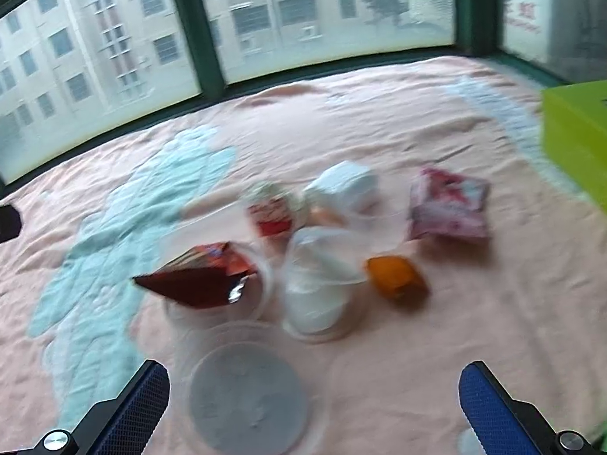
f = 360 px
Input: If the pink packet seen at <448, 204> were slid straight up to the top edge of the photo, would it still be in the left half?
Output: No.
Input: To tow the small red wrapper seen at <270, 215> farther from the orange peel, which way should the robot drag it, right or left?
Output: Left.
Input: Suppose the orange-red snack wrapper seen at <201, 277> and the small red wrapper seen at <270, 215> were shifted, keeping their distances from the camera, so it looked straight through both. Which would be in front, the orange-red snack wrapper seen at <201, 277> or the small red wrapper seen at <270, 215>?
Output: The orange-red snack wrapper.
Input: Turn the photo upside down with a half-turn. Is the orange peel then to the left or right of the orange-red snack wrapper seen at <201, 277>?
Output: Left.
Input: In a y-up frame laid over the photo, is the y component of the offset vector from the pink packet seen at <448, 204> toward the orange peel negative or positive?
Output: Negative.
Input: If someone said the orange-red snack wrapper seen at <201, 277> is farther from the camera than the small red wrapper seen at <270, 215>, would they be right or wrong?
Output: Wrong.
